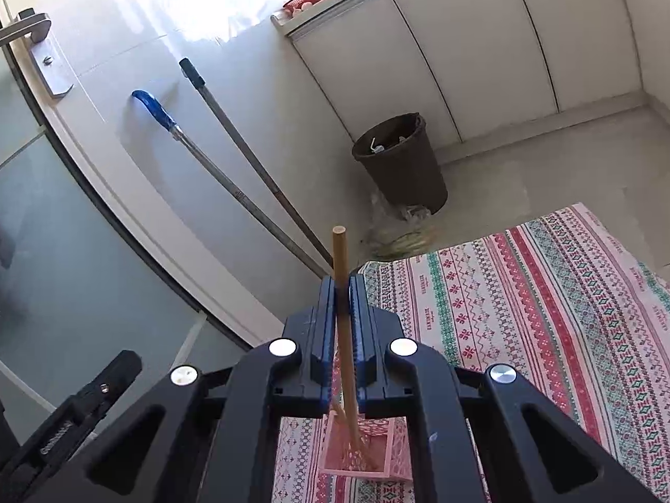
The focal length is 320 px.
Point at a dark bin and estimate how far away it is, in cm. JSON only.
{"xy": [404, 171], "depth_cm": 96.3}
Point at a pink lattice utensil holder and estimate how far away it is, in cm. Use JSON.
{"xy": [332, 459], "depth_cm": 26.2}
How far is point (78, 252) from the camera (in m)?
0.299
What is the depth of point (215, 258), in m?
0.479
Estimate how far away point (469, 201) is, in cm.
101.0
